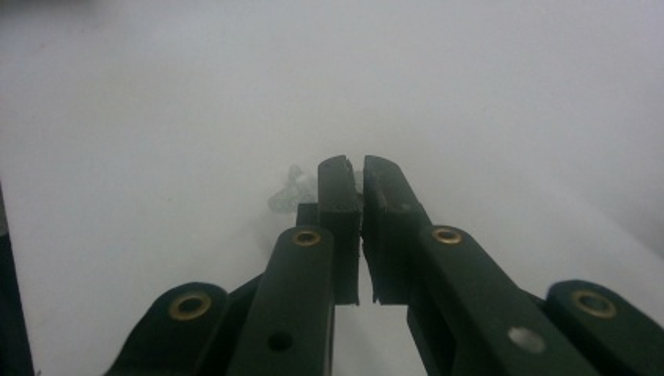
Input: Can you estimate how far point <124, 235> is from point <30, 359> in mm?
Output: 54 mm
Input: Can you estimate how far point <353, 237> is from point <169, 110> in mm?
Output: 165 mm
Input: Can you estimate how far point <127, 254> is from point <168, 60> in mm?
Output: 140 mm
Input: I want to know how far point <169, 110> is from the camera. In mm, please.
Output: 200 mm
